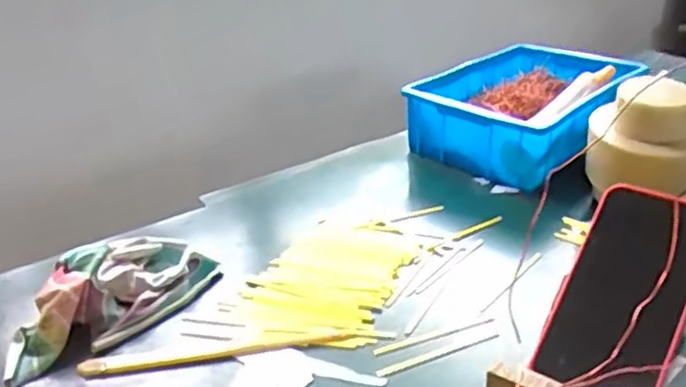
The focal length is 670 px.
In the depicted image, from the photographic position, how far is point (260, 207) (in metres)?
0.777

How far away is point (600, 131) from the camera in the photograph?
2.296 ft

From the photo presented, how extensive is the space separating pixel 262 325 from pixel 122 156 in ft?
3.224

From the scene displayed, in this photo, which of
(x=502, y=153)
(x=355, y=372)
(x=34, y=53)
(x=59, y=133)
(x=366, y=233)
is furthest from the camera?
(x=59, y=133)

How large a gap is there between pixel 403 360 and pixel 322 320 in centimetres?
7.6

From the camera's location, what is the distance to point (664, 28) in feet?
5.889

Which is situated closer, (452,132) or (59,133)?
(452,132)

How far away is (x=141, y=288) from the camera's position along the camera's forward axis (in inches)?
22.68

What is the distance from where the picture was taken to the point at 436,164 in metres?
0.824

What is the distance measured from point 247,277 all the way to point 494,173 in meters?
0.331

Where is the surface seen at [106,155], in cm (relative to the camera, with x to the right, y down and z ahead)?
(-48.9, -7.8, 137.8)

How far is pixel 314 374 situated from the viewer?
1.649 feet

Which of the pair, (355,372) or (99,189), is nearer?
(355,372)

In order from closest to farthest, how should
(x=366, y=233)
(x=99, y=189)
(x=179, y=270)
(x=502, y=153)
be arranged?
(x=179, y=270) < (x=366, y=233) < (x=502, y=153) < (x=99, y=189)

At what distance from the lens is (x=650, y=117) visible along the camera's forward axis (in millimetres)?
648

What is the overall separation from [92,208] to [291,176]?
2.472 ft

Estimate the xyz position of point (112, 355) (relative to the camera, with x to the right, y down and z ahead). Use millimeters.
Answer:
(-181, 128, 526)

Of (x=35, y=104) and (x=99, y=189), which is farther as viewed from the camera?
(x=99, y=189)

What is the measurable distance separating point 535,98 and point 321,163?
0.974 ft

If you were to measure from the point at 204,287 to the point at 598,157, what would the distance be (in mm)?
413

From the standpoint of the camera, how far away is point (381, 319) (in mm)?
562

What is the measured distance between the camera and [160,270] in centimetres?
60.9

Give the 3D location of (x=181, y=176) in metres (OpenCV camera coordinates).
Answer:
(-0.380, -0.039, 1.561)
